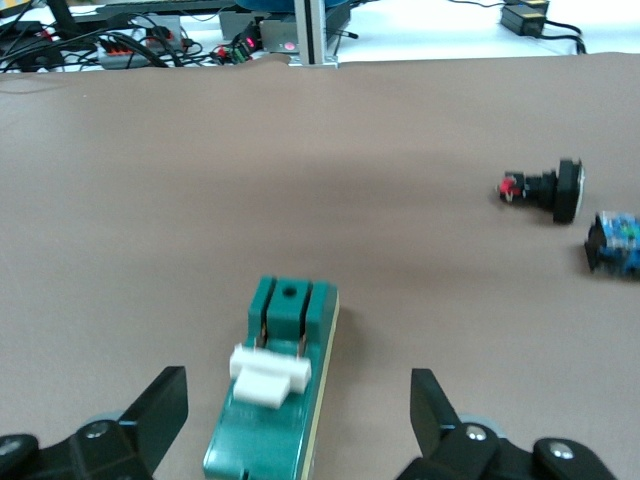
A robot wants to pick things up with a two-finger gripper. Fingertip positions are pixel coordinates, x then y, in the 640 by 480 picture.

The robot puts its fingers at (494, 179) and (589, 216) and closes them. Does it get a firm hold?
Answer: Yes

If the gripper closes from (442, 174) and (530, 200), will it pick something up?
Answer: No

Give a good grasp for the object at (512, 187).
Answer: [[488, 183], [588, 207]]

